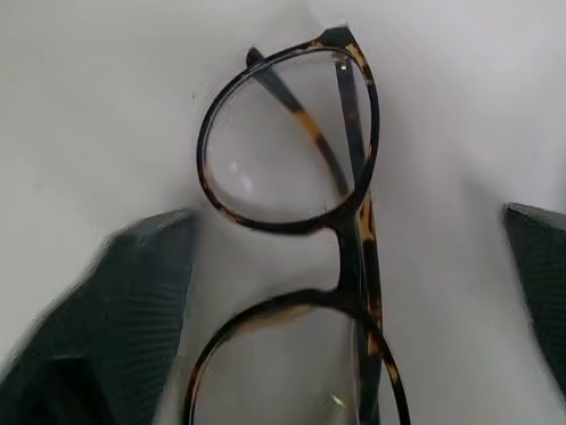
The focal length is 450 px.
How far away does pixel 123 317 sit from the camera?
0.223ft

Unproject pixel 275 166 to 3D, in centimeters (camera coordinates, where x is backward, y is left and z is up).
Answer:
(-11.9, 0.2, 1.2)

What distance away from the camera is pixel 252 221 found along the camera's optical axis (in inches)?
4.51

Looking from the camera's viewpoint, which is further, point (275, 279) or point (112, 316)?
point (275, 279)

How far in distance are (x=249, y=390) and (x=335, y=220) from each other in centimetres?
4.5

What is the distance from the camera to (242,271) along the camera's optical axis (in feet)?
0.36

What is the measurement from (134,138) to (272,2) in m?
0.06

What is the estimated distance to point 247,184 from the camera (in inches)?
4.62

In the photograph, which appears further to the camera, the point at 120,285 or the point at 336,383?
the point at 336,383

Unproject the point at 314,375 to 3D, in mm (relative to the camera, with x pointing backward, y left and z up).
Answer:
(-106, -7, -38)

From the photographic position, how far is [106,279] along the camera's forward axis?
68 mm

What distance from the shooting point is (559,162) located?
125 millimetres

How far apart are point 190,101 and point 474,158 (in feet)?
0.26

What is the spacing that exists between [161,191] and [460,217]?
0.257 feet

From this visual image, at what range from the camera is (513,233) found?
94 millimetres

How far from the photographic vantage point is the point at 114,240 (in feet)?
0.25

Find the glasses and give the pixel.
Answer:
[345,248]

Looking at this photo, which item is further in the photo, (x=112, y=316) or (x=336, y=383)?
(x=336, y=383)
